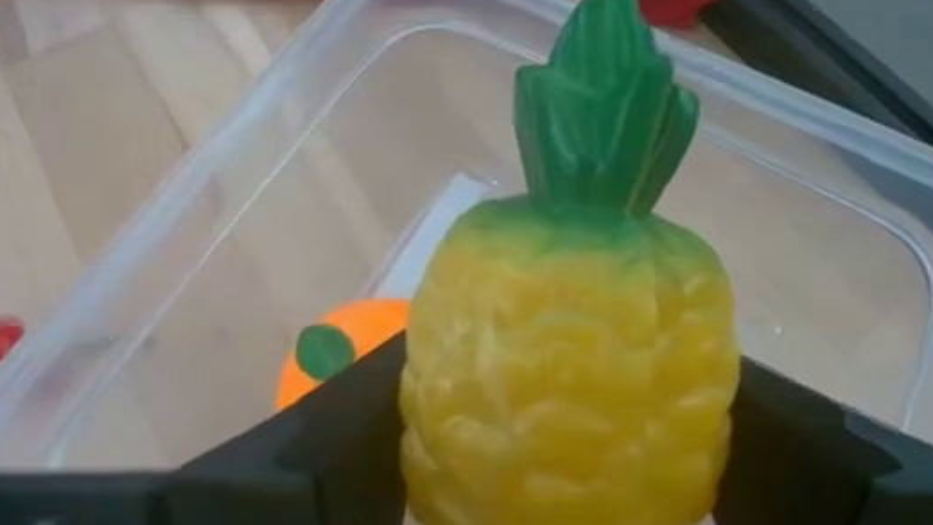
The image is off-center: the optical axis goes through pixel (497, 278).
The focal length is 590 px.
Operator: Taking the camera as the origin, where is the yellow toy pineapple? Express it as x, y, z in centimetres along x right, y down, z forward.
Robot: 0.9, 1.5, 6.9
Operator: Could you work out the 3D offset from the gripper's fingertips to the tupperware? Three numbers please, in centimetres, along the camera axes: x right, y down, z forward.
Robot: 8.7, -2.9, 2.1
